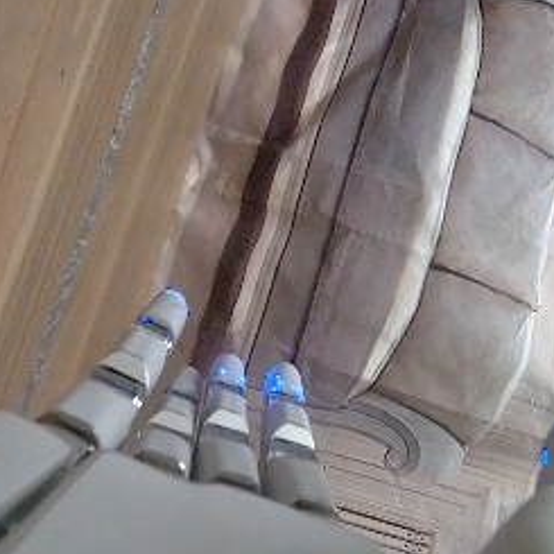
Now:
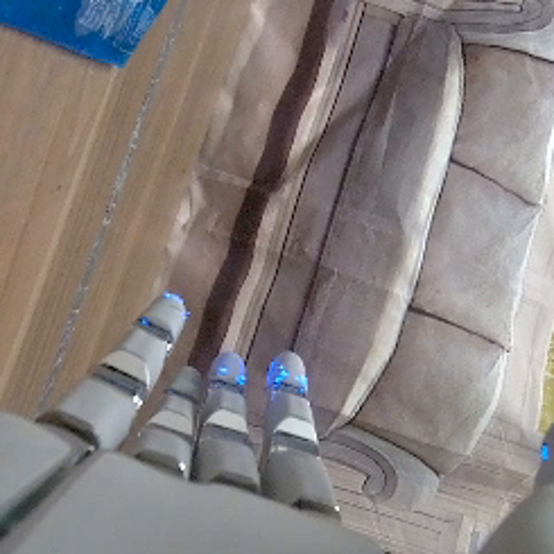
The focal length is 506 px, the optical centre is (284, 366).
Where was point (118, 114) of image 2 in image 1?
[127, 14]
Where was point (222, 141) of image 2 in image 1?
[232, 98]
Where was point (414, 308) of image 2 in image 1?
[437, 265]
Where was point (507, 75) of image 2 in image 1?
[527, 25]
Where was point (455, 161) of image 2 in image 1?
[475, 113]
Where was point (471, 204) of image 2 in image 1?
[493, 158]
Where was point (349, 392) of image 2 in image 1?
[369, 354]
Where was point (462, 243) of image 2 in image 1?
[484, 198]
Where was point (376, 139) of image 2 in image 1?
[392, 92]
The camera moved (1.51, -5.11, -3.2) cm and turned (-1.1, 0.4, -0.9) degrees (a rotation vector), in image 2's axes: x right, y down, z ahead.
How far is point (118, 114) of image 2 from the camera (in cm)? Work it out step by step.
Match in image 1: (127, 14)
Lens distortion: small, but non-square pixels can throw off triangulation
Depth: about 33.5 cm
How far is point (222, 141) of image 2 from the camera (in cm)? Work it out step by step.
Match in image 1: (232, 98)
Lens distortion: small, but non-square pixels can throw off triangulation
Depth: about 64.9 cm
